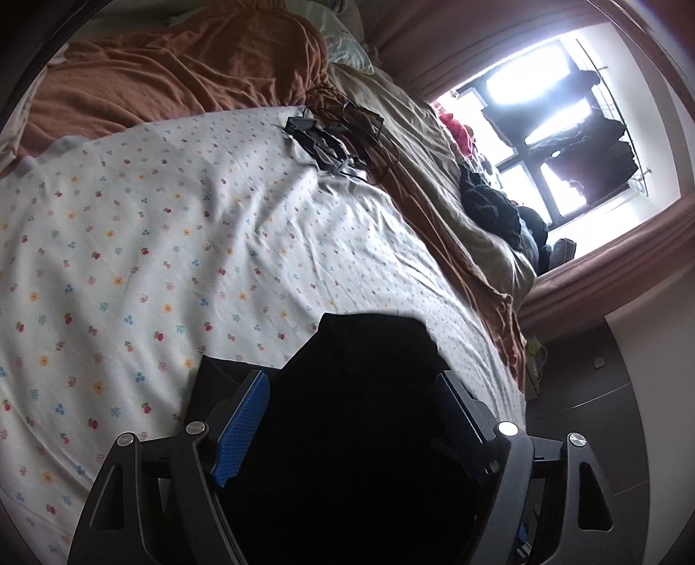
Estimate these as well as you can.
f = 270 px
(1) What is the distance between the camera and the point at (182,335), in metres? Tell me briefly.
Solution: The point at (182,335) is at a depth of 0.172 metres.
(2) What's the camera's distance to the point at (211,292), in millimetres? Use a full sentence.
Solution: From the viewpoint of this photo, the point at (211,292) is 205 millimetres away.
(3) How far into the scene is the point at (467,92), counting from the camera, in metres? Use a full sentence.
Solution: The point at (467,92) lies at roughly 1.403 metres from the camera.
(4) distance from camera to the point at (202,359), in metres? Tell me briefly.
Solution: The point at (202,359) sits 0.177 metres from the camera.
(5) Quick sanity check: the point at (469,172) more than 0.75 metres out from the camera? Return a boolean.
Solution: True
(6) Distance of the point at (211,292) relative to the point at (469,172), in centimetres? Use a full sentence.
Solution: A string stretched from the point at (469,172) to the point at (211,292) would measure 134.4 centimetres.
